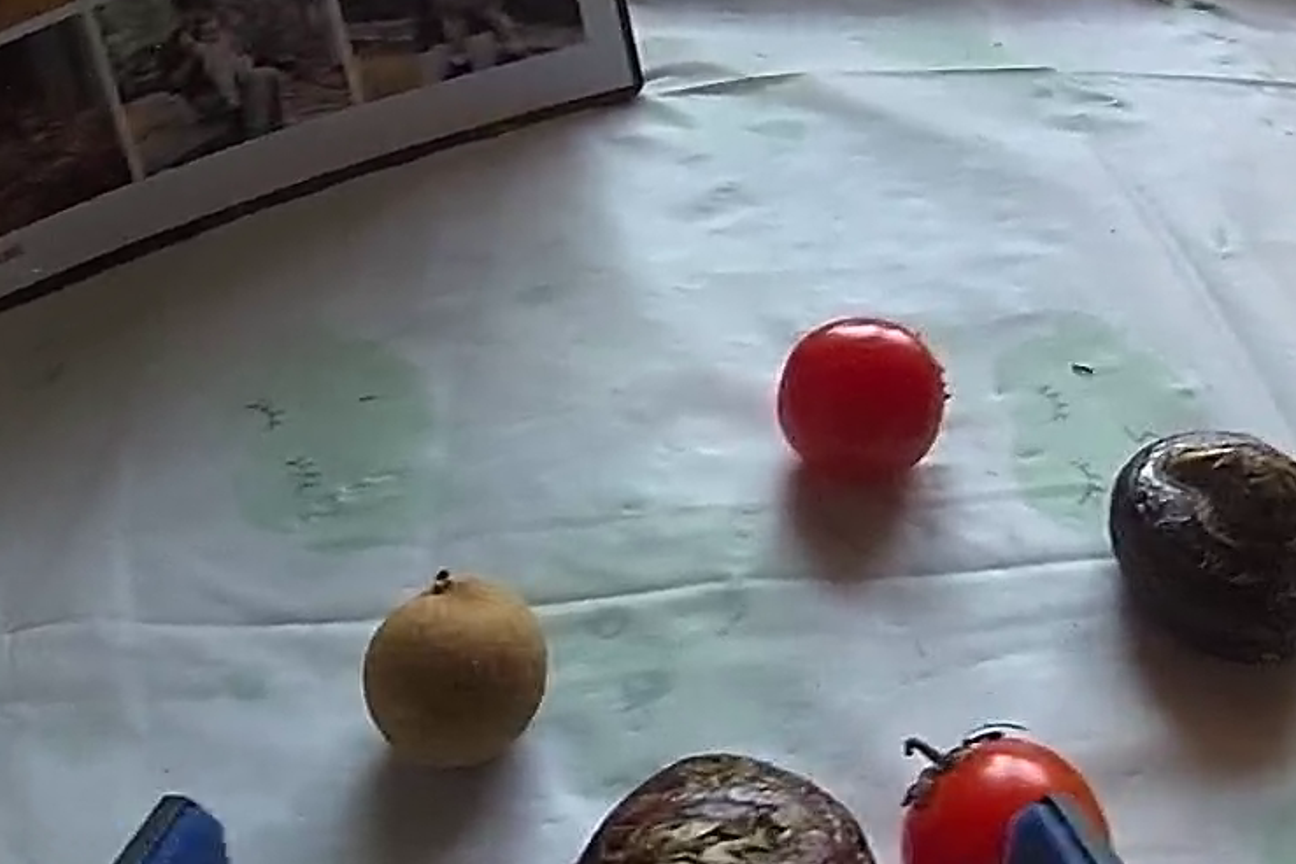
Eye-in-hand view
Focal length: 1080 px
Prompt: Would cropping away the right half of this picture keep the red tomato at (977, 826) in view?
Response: No

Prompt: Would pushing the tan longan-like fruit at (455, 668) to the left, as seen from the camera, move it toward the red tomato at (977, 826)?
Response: No

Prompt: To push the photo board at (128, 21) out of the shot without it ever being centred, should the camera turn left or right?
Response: Right

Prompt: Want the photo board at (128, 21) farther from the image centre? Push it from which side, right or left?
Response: Right

